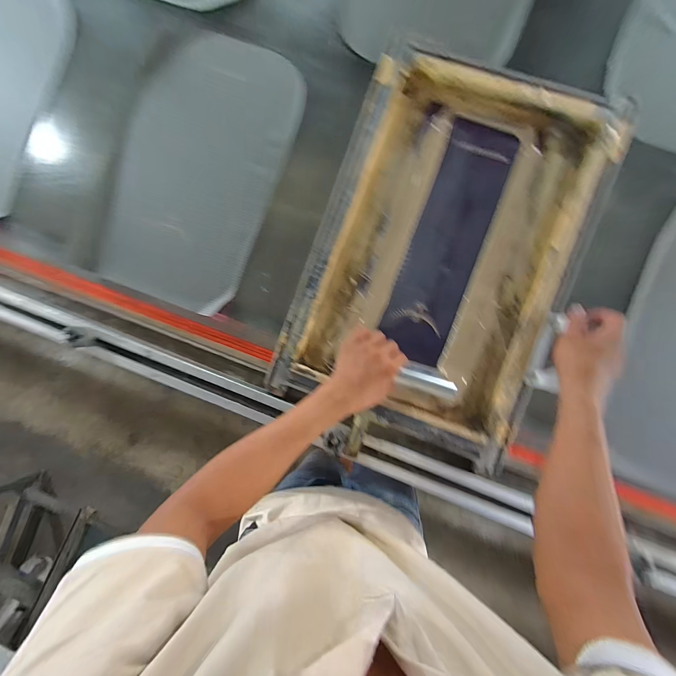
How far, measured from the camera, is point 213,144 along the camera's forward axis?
569 millimetres

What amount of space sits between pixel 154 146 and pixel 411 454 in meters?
0.761

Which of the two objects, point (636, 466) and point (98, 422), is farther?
point (98, 422)

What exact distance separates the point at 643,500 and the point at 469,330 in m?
0.645

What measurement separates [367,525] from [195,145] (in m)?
0.718

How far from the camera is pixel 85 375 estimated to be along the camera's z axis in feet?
4.822

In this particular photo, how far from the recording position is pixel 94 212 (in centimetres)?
56.3

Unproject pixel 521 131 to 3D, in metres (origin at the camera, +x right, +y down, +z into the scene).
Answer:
(0.320, -0.361, 0.509)

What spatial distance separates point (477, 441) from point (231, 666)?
17.25 inches

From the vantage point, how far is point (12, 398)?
54.95 inches

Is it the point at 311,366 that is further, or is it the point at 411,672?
the point at 311,366

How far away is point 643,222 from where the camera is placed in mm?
504

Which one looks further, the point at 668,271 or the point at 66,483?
the point at 66,483

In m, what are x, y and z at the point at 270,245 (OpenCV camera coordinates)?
(-0.127, -0.175, 0.552)

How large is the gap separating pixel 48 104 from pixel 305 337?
68.7 centimetres

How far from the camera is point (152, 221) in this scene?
1.896 ft

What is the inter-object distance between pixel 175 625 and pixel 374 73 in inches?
29.35

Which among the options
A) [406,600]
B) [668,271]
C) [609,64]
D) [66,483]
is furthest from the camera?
[66,483]

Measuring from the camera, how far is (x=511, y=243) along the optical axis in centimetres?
51.5

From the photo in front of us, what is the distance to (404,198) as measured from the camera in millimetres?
529

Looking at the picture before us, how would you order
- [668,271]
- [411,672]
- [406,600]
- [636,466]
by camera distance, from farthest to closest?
[668,271]
[636,466]
[406,600]
[411,672]

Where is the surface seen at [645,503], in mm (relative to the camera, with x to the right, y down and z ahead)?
(719, 387, 683)

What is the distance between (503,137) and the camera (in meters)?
0.519
